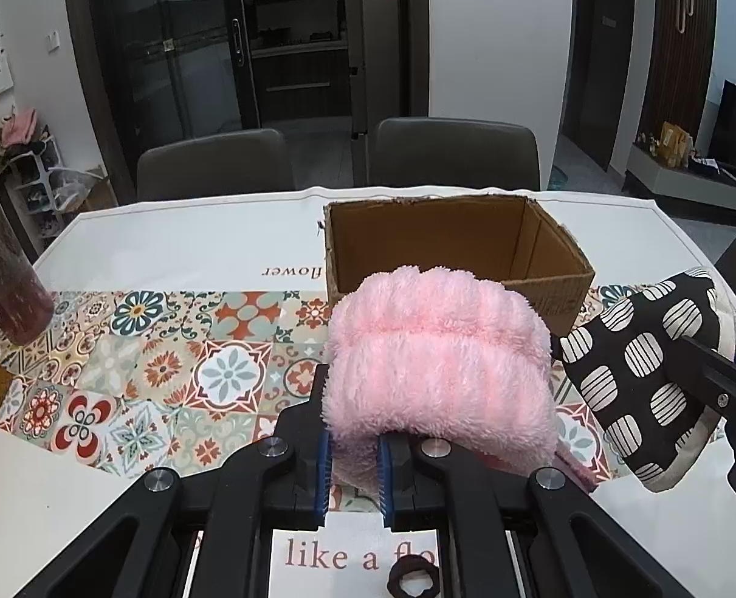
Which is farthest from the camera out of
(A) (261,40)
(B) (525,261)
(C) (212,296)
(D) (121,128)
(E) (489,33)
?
(A) (261,40)

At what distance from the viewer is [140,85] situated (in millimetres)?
1317

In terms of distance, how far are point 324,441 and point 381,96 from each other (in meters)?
1.715

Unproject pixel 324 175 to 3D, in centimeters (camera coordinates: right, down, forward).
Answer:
(-29.0, -82.2, 239.6)

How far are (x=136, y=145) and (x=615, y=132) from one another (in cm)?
340.4

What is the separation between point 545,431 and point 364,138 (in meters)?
1.804

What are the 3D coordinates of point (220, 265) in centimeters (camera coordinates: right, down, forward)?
(-23.3, -5.1, 55.9)

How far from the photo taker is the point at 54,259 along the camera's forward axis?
602mm

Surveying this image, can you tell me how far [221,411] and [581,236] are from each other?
0.639m

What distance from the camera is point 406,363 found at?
0.296 ft

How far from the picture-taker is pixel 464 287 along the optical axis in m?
0.104

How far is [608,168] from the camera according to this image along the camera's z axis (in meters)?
2.513

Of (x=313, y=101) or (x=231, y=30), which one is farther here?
(x=313, y=101)

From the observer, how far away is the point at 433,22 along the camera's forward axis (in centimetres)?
110.2

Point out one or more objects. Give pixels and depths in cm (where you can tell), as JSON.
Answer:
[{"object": "mitt", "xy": [643, 361], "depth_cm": 11.8}, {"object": "fluffy pink headband", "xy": [437, 355], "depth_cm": 9.1}, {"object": "open cardboard box", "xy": [455, 245], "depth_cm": 42.7}, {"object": "black hair tie", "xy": [412, 583]}]

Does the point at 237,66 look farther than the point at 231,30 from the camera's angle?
Yes

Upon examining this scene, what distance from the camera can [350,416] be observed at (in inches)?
3.36

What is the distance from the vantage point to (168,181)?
2.388 ft
